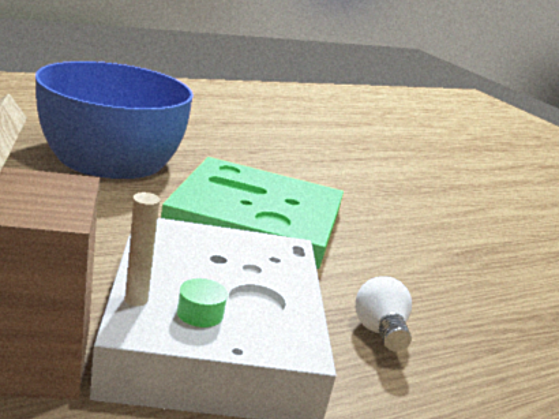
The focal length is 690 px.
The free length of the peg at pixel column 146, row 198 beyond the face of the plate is 0.059 meters.
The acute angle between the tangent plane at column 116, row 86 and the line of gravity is 5°.
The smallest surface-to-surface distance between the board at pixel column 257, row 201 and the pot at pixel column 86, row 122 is 0.025 meters.
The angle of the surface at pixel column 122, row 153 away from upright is 16°.
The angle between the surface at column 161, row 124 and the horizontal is 88°.
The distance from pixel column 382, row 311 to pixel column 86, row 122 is 0.275 meters.
